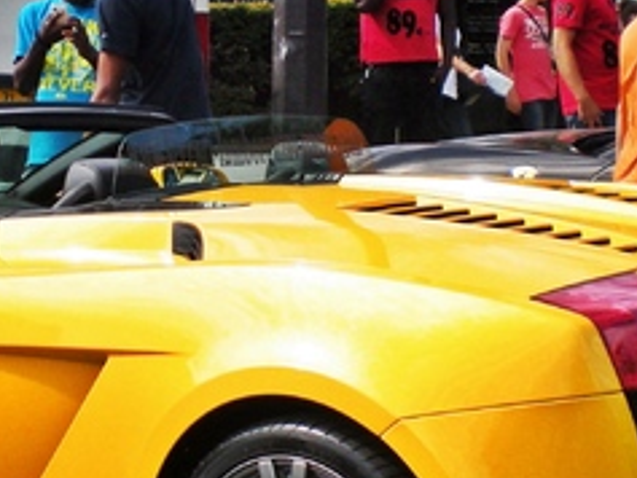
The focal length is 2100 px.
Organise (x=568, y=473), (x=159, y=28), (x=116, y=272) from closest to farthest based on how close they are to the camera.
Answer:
(x=568, y=473) → (x=116, y=272) → (x=159, y=28)

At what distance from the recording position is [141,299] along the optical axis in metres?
4.01

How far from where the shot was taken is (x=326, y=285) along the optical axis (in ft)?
12.4

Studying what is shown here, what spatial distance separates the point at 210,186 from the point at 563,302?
1.40 metres

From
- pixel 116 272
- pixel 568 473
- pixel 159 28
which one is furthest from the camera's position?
pixel 159 28

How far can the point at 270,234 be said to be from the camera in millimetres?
4103

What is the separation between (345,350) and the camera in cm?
365

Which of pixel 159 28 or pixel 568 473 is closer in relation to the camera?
pixel 568 473

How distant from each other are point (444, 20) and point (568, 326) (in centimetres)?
825

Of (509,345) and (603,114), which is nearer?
(509,345)

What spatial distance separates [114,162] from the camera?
15.6ft

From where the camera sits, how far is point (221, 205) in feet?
14.6

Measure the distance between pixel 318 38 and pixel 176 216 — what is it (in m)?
5.25

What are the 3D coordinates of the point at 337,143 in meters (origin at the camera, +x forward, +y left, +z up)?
(5.28, -0.05, 0.24)

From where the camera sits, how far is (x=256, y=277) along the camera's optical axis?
12.7ft

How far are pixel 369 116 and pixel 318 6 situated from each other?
2485 mm

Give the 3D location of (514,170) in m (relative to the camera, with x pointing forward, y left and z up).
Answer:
(8.08, -0.75, 0.26)

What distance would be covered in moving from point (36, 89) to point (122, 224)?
4137mm

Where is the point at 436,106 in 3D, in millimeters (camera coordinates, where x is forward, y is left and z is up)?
(11812, -658, 742)

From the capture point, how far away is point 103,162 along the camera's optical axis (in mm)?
4769

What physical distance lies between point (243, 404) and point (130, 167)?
1089 millimetres

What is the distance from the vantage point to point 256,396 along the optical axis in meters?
3.75
